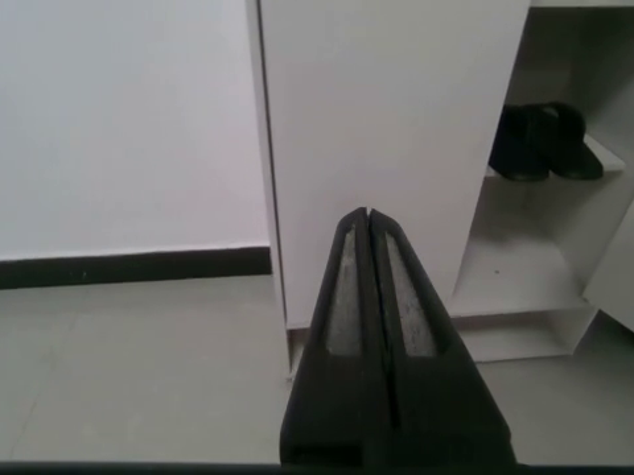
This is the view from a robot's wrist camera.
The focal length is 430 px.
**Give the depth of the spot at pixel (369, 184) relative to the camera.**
Approximately 46.8 centimeters.

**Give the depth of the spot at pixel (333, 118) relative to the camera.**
Approximately 41.7 centimeters.

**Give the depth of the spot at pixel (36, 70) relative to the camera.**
Approximately 61.8 centimeters.

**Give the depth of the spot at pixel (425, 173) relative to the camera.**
Approximately 46.8 centimeters.

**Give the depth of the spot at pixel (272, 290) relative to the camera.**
Approximately 83.2 centimeters.

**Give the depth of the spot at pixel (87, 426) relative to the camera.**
Approximately 64.7 centimeters.

